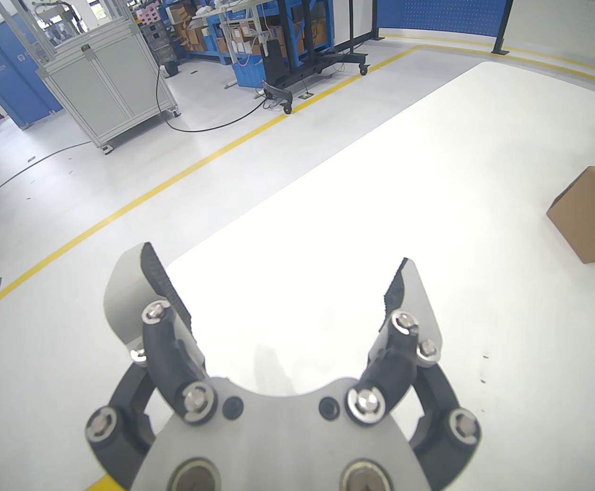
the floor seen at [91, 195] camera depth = 168 centimeters
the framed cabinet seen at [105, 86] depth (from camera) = 189 centimeters
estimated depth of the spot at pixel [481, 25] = 214 centimeters
